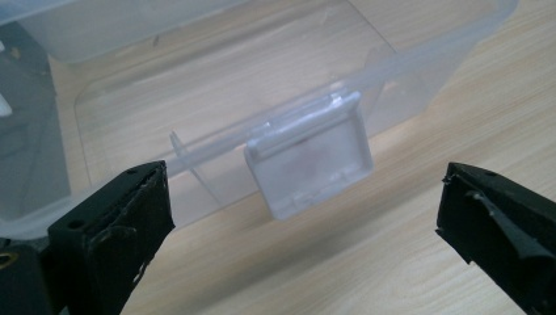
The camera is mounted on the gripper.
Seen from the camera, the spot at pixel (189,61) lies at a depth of 29.1cm.
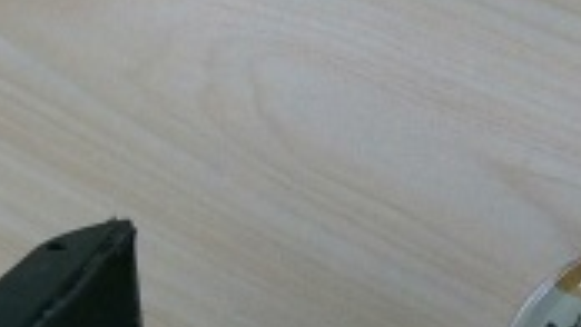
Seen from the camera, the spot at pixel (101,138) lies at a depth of 20.0cm.
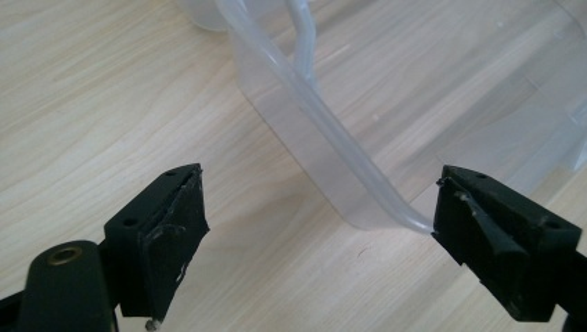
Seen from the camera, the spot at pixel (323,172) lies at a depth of 23.0cm.
